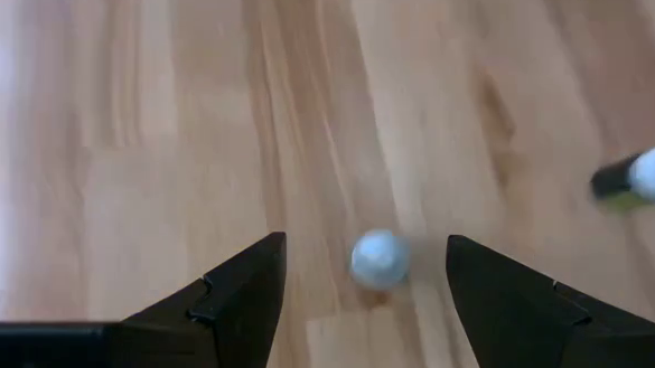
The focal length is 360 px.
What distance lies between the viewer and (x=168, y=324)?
0.059m

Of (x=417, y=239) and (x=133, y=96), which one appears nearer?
(x=417, y=239)

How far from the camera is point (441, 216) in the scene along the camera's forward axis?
0.481 feet

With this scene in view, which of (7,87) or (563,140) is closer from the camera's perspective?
(563,140)

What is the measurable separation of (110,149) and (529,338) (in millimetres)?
174

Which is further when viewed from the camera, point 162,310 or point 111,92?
point 111,92

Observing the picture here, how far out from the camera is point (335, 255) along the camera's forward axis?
0.147m

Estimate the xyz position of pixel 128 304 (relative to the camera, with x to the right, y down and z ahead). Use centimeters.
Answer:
(-8.1, 4.9, 14.9)

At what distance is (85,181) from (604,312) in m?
0.187

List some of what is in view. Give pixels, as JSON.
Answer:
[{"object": "blue food coloring bottle", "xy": [379, 260]}]

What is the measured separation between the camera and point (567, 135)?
15.0cm

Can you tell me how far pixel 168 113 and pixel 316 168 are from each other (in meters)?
0.073

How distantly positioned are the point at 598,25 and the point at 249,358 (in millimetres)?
196

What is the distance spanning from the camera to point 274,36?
0.172 m

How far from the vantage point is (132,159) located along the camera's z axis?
6.43 inches

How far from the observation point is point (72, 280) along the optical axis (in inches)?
6.03

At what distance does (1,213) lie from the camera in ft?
0.534

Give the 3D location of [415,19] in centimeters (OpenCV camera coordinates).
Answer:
(4.1, -7.7, 16.8)
